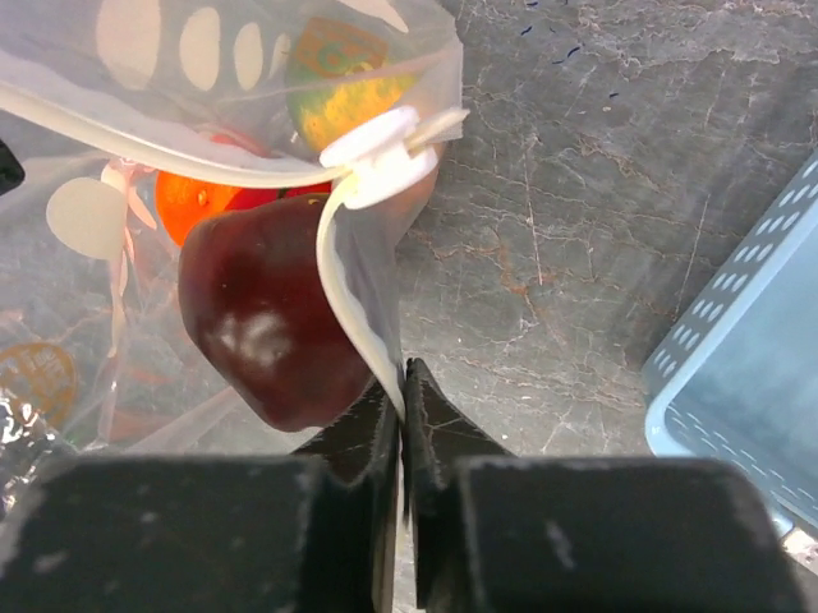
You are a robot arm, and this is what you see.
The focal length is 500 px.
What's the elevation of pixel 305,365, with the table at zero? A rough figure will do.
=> It's 15 centimetres up.
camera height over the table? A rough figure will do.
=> It's 29 centimetres up.
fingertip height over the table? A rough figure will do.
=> The tips are 15 centimetres up.
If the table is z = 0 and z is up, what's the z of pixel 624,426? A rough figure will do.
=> It's 0 centimetres up.
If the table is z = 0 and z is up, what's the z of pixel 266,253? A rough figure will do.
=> It's 15 centimetres up.
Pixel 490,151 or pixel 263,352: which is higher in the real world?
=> It's pixel 263,352.
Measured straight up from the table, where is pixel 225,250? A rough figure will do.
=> Its height is 16 centimetres.
